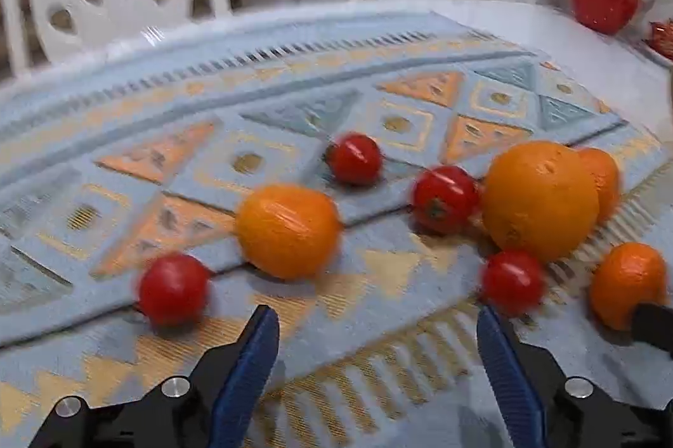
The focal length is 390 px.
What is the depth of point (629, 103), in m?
0.393
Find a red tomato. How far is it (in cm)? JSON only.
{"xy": [444, 195], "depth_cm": 17.7}
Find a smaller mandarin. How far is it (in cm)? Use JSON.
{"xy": [631, 275], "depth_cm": 14.8}
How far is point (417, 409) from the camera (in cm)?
13.1
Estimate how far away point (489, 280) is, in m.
0.154
